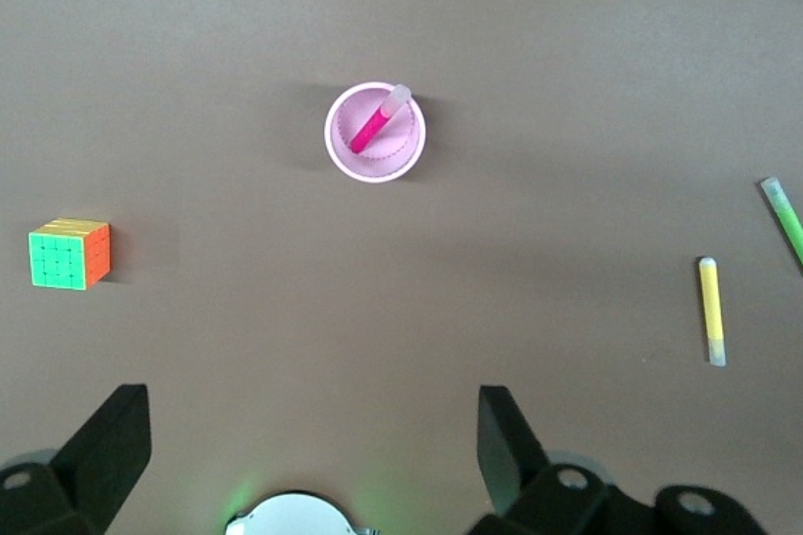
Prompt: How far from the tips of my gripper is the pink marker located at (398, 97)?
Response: 36.6 centimetres

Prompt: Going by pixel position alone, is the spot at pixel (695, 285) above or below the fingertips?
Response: above

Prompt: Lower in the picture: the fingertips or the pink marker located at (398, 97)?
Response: the fingertips

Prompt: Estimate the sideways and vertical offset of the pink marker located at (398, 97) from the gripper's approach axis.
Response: right: 5.2 centimetres, then up: 13.0 centimetres

